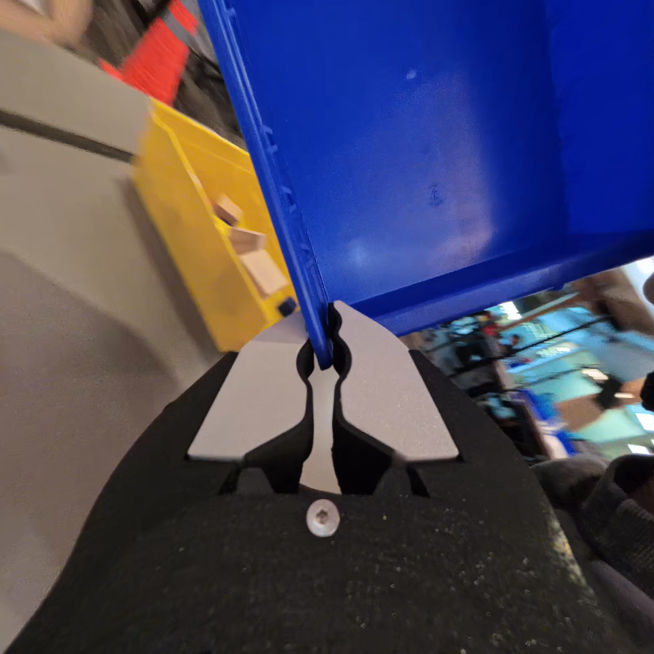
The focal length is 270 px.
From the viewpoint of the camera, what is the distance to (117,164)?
1.160ft

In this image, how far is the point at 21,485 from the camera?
6.90 inches

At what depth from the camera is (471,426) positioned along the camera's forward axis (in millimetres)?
69

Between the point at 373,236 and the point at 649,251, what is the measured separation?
0.154 m

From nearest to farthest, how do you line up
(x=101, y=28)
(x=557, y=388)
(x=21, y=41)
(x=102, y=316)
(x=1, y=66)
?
(x=102, y=316) → (x=1, y=66) → (x=21, y=41) → (x=101, y=28) → (x=557, y=388)

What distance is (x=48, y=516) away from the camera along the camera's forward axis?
0.178 m

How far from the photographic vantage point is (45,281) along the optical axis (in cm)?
23.5

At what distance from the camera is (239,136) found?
2.419 meters

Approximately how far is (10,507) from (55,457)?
0.031 m

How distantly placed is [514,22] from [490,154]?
0.224ft

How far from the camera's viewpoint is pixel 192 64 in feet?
7.632

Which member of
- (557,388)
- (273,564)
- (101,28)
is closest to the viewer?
(273,564)

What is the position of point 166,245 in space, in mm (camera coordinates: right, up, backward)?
(-207, 105, -355)

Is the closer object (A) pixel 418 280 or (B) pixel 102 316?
(A) pixel 418 280

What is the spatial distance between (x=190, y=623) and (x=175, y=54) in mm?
2039

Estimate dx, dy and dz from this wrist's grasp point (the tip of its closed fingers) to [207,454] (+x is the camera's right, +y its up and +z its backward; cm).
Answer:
(-2.6, -3.9, 8.0)

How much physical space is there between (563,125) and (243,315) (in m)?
0.297

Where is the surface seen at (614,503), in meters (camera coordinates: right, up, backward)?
(0.248, -0.152, -0.237)

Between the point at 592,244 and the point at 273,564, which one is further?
the point at 592,244

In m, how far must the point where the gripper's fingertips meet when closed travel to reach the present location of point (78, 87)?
0.496

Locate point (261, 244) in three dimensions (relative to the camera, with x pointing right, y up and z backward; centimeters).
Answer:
(-8.6, 10.9, -36.2)

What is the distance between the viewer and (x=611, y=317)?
9.118 ft

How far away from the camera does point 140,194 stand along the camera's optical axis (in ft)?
1.177

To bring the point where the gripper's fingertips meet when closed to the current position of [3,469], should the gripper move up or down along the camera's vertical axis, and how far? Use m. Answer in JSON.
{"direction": "down", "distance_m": 0.099}

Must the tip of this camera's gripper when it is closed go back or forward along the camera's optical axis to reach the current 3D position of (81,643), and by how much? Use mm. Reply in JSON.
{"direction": "back", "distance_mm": 107}

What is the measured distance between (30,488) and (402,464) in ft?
0.819

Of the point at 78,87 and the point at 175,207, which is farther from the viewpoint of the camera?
the point at 78,87
